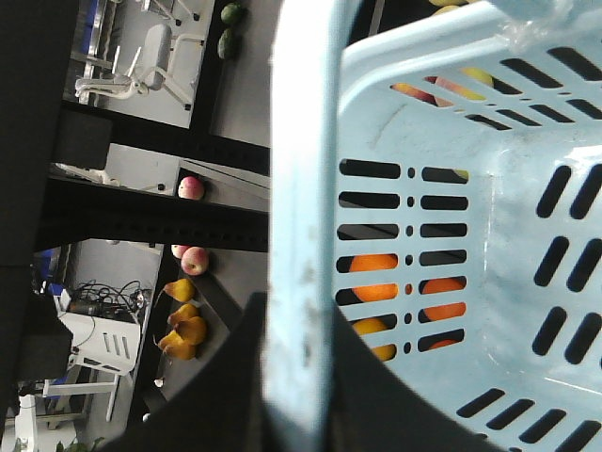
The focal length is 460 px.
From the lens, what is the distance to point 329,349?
86 millimetres

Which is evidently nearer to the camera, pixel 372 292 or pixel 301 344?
pixel 301 344

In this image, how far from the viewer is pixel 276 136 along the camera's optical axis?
0.08 m

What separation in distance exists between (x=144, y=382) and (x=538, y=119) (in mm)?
1561

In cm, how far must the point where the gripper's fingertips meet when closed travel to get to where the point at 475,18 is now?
11.6

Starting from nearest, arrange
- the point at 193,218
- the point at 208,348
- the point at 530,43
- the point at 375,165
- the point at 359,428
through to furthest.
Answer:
1. the point at 359,428
2. the point at 530,43
3. the point at 375,165
4. the point at 193,218
5. the point at 208,348

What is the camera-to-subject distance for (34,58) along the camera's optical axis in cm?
23.9

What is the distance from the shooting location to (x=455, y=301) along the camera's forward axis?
0.28 metres

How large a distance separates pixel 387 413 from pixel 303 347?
1.8 cm

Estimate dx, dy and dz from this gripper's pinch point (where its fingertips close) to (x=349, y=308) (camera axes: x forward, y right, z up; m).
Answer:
(0.123, 0.030, -0.023)

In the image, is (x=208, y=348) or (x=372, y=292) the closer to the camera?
(x=372, y=292)

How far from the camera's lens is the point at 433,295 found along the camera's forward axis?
27.6cm

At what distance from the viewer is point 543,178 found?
0.28 meters

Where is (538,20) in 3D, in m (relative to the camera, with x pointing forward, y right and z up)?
(0.150, 0.079, 0.059)

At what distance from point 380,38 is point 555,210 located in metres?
0.16

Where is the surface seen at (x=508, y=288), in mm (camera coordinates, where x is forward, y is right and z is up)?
(290, 134, -51)

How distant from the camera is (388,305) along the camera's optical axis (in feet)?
0.85

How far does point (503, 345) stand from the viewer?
29.1cm

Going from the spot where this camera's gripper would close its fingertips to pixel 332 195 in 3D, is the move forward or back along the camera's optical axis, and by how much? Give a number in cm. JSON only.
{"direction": "back", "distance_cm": 3.8}

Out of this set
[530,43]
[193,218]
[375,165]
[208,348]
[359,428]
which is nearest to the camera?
[359,428]

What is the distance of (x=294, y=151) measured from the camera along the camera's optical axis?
0.08 metres

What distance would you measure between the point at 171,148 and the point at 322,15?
1.981 feet

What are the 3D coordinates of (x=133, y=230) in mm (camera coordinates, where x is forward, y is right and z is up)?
(665, -226, -33)

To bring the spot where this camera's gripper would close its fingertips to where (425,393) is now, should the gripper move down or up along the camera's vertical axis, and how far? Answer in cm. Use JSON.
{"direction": "down", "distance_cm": 7.5}

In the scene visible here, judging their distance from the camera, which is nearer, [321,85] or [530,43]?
[321,85]

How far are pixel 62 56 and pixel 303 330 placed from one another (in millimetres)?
229

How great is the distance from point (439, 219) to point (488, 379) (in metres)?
0.10
